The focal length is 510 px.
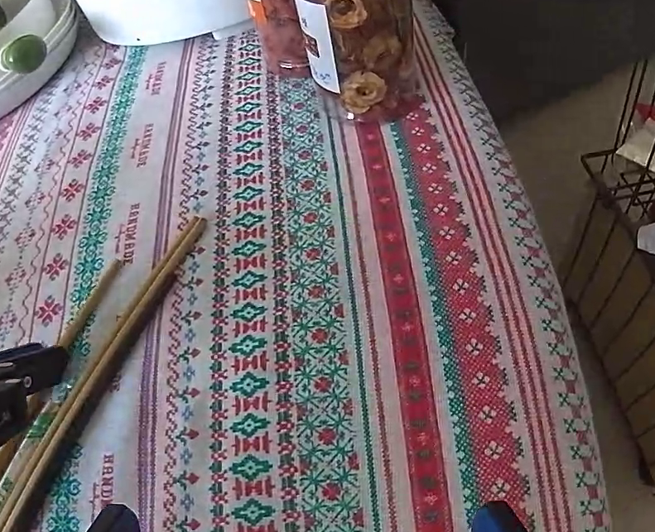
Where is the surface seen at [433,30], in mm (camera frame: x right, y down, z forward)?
(75, -172, 333)

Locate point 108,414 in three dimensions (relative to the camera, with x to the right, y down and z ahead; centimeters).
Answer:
(-10.0, 6.4, 20.9)

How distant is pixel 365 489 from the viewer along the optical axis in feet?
0.58

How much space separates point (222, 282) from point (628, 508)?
453 mm

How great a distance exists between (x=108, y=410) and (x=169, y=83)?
23.5cm

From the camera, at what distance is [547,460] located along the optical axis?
16.9cm

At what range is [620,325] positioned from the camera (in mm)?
395

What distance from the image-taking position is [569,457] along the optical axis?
17.1 centimetres

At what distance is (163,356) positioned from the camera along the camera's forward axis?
8.72 inches

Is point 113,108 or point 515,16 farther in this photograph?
point 515,16

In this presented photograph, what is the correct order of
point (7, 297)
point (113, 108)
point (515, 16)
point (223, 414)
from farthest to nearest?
point (515, 16) > point (113, 108) > point (7, 297) > point (223, 414)

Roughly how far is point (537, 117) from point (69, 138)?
610 millimetres

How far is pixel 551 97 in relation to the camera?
2.169 feet

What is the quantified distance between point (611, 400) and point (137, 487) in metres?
0.47

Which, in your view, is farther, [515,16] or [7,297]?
[515,16]

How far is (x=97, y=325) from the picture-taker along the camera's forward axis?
238 millimetres

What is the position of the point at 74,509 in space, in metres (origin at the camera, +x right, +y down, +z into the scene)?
(-0.113, 0.103, 0.186)

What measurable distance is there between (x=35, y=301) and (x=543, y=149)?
2.065 ft

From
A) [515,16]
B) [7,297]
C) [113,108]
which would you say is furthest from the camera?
[515,16]

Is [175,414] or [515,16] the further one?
[515,16]

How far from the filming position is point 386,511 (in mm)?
171

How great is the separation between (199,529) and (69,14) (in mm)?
416

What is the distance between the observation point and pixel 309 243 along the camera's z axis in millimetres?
245
